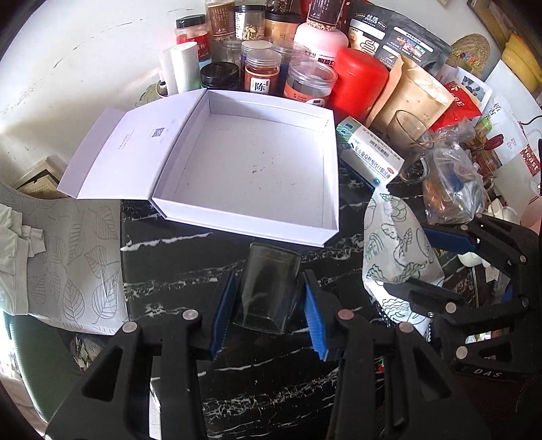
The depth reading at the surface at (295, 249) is 27 centimetres.
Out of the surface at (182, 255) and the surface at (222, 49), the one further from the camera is the surface at (222, 49).
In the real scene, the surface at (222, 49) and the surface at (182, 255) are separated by 41 centimetres, point to point.
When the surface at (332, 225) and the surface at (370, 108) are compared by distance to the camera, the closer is the surface at (332, 225).
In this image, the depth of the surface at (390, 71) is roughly 25 centimetres.
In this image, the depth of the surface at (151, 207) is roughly 27 centimetres.
